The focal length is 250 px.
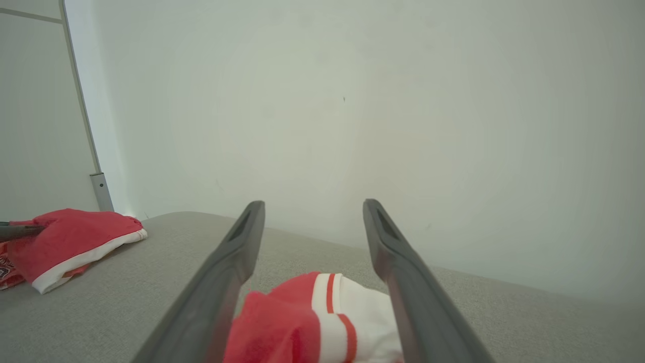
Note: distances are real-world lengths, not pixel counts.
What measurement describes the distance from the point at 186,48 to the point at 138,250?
0.574 m

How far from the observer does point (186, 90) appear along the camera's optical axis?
0.675 m

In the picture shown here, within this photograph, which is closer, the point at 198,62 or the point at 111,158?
the point at 198,62

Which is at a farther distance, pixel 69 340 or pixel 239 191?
pixel 239 191

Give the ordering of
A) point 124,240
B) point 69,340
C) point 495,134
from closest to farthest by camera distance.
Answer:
point 69,340 → point 124,240 → point 495,134

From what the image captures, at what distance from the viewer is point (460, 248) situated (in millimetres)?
479

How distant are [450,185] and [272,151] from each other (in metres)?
0.421

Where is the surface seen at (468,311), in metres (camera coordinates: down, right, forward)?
(0.114, 0.148, 0.248)

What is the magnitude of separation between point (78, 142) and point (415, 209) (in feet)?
3.618

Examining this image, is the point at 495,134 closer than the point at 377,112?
Yes

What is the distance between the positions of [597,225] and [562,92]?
21.8 cm

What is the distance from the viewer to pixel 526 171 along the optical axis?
398 millimetres

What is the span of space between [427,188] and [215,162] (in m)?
0.568

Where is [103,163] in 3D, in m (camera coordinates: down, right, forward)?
(-0.134, -0.783, 0.830)

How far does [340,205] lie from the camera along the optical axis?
58.3 cm

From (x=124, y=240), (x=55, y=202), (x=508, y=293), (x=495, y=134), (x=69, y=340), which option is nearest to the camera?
(x=69, y=340)

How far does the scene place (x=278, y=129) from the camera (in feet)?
1.991

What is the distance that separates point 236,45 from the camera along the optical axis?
58.7 cm

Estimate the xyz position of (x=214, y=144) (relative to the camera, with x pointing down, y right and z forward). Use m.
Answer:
(-0.161, -0.311, 0.689)

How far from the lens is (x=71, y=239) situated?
0.315 m

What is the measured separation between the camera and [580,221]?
1.239 ft

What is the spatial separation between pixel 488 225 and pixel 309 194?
386 mm

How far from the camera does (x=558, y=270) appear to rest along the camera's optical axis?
0.408 metres
